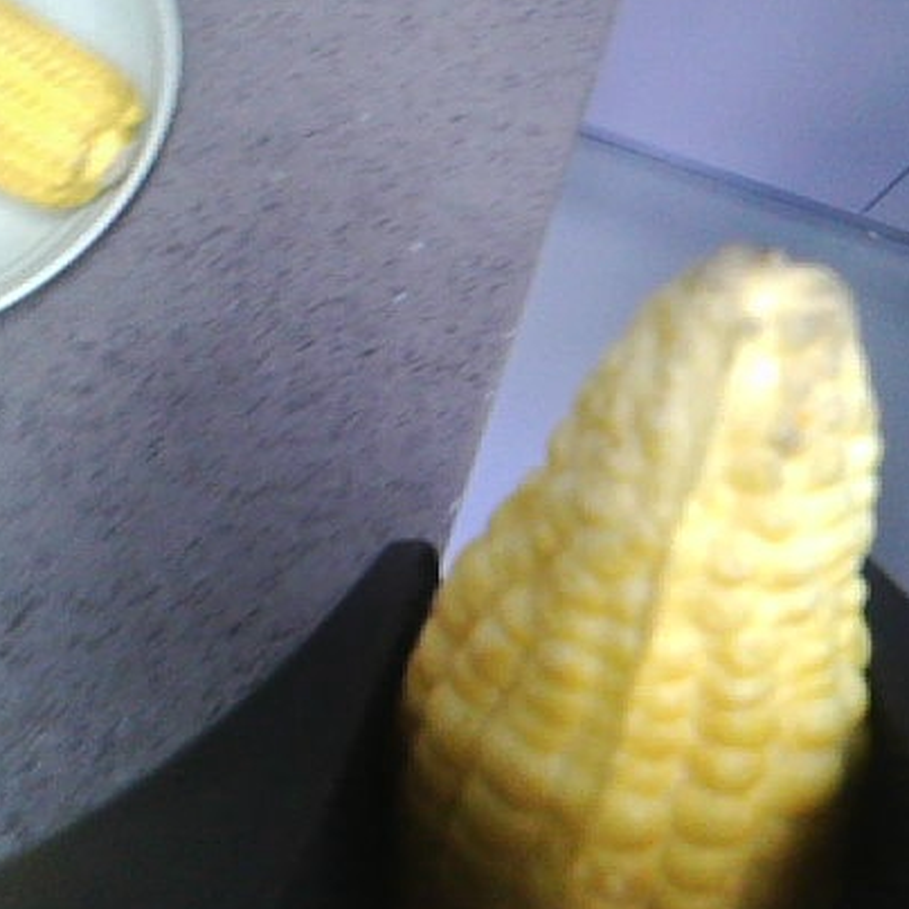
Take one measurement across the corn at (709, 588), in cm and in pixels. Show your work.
Actual span ≈ 3.4 cm
Opposite edges: (451, 574), (862, 597)
Span in pixels = √((862 − 451)² + (597 − 574)²) = 412 px
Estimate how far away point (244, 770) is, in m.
0.077
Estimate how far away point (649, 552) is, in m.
0.082
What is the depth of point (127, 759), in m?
0.314
